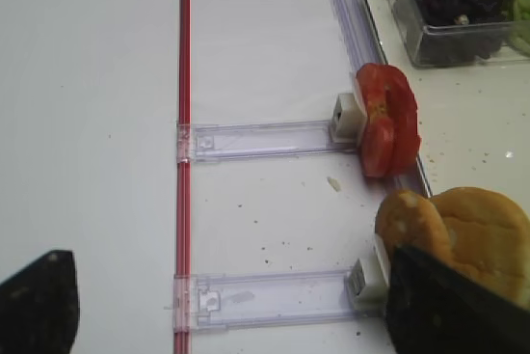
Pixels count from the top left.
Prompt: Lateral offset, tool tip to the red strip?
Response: Left by 3.6 centimetres.

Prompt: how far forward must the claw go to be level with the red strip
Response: 23.6 centimetres.

